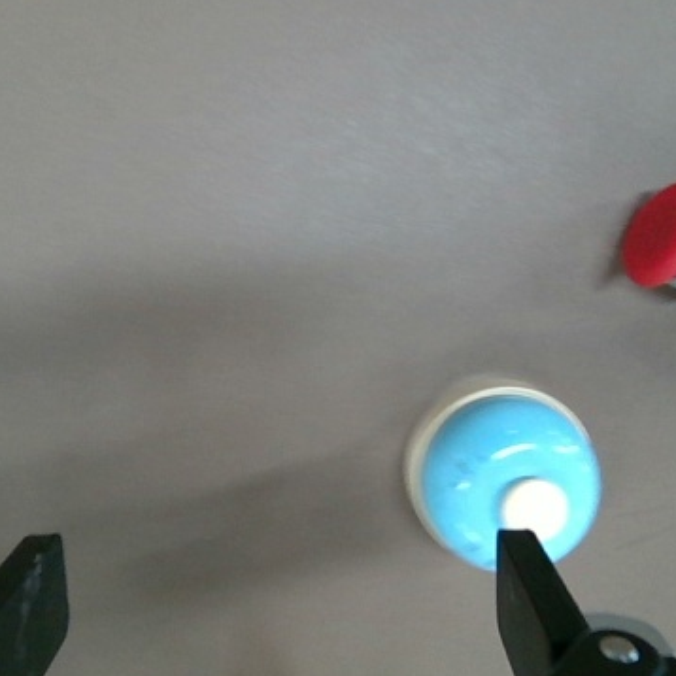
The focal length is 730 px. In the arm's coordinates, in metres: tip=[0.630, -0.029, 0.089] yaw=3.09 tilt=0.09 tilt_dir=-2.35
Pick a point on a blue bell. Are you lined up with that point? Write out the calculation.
Blue bell: at (499, 471)
Where the gripper would land: (280, 435)
Error right in the image ~ 0.069 m
Error up in the image ~ -0.004 m
Image right, in the arm's axes = (cos(yaw), sin(yaw)) = (cos(3.09), sin(3.09)) = (-0.999, 0.052)
Image up, in the arm's axes = (-sin(yaw), cos(yaw)) = (-0.052, -0.999)
Move = error right * image right + error up * image up = 0.069 * (-0.999, 0.052) + (-0.004) * (-0.052, -0.999) = (-0.069, 0.008) m
New position = tip + move = (0.630, -0.029) + (-0.069, 0.008) = (0.561, -0.021) m
Distance to move = sqrt((-0.069)**2 + 0.008**2) = 0.069 m
Lined up (within 0.02 m)? 0.069 >= 0.02, so no
